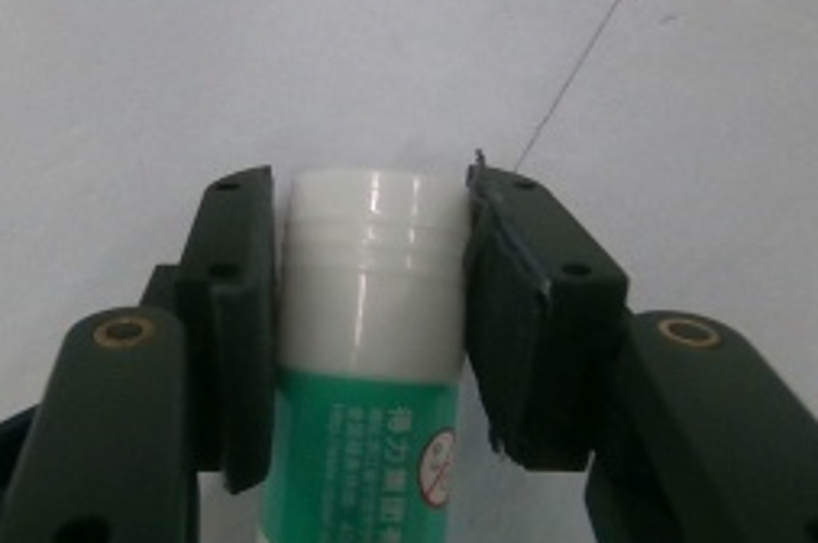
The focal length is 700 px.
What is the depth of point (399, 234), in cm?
8.2
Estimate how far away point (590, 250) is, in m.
0.076
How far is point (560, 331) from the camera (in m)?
0.072
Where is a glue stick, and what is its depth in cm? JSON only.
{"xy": [370, 392], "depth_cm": 7.7}
